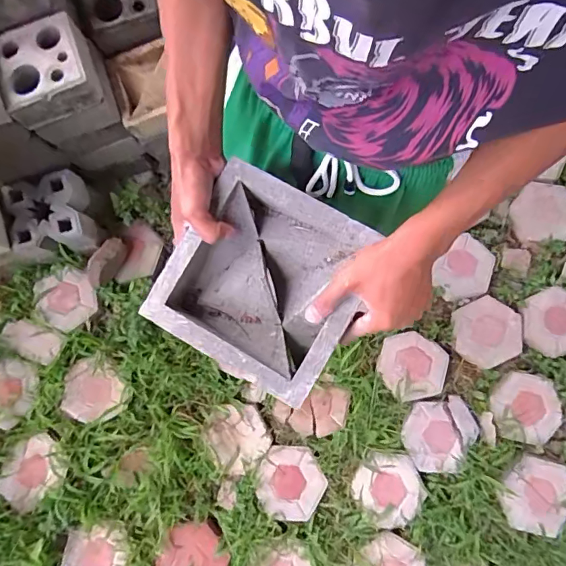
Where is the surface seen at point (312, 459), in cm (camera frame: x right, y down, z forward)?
(8.8, 50.9, 131.0)

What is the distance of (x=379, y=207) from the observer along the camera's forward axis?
0.56 m

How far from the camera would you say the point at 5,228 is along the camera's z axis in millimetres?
1328

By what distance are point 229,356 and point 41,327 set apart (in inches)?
46.36

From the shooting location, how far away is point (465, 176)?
0.40 metres

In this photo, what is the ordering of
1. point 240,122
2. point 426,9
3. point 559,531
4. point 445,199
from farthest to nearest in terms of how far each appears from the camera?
point 559,531 → point 240,122 → point 445,199 → point 426,9

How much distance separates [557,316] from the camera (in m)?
1.34

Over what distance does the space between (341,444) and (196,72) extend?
1113mm

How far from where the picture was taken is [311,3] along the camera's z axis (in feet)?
0.79

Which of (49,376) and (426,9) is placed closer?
(426,9)

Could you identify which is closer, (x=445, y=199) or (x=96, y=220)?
(x=445, y=199)

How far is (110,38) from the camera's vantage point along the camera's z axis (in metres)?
1.22

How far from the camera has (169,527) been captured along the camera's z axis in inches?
49.14

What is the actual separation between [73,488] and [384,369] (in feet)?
3.07

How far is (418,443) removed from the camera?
129.7cm

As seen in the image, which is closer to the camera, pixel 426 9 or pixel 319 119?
pixel 426 9

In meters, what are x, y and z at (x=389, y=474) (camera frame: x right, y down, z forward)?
(0.305, 0.544, 1.281)

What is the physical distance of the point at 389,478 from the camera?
1.28 metres

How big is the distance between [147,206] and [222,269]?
996 millimetres

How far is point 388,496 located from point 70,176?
128.6 cm

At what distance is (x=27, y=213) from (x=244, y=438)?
891 mm

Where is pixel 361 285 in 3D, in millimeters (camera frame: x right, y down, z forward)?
(76, 2, 437)

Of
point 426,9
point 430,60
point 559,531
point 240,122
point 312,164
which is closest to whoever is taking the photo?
point 426,9
